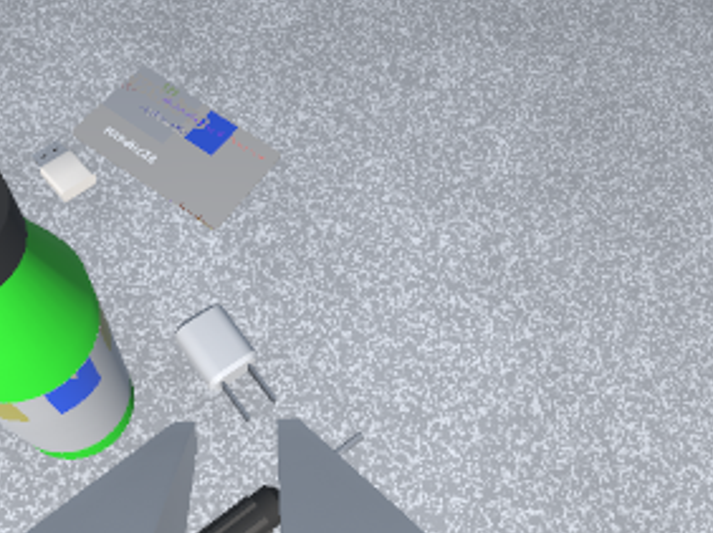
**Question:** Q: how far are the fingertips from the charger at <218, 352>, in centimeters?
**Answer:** I'd put it at 7.5 cm.

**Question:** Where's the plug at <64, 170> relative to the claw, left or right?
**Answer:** Going by the photo, left.

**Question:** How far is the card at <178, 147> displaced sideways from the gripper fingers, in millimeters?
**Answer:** About 33 mm to the left.

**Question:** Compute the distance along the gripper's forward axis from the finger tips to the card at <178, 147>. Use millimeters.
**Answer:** 157 mm from the fingertips.

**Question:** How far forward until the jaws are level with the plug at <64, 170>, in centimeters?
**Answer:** That'd be 13.5 cm.

